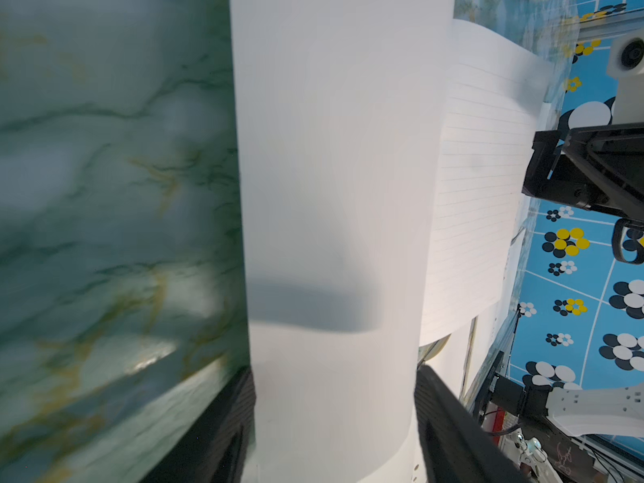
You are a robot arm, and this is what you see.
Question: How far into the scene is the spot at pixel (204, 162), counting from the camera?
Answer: About 8.2 cm.

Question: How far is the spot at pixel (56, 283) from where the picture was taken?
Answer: About 6.6 cm.

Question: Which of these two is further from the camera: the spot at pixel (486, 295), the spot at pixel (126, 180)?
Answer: The spot at pixel (486, 295).

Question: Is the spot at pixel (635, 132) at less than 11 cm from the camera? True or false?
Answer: False.

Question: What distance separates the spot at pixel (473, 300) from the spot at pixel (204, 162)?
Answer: About 29.2 cm.

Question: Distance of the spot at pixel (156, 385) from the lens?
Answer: About 8.9 cm.

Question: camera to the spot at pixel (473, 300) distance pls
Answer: About 28.3 cm.

